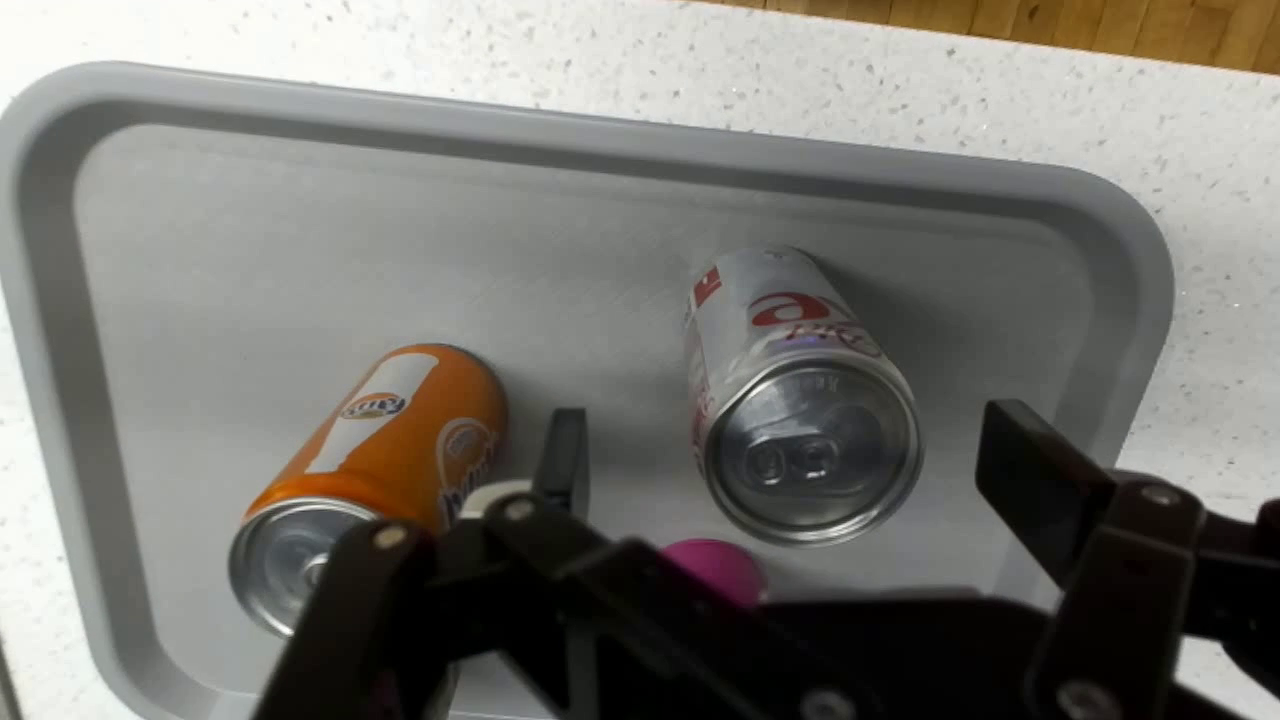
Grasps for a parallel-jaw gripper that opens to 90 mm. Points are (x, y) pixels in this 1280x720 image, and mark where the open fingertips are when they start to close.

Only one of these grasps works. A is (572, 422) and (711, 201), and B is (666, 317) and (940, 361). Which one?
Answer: B

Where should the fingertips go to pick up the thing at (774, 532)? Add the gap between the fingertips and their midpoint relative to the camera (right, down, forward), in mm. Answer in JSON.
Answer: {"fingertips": [[663, 448], [925, 349]], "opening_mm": 77, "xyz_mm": [40, 14, 203]}

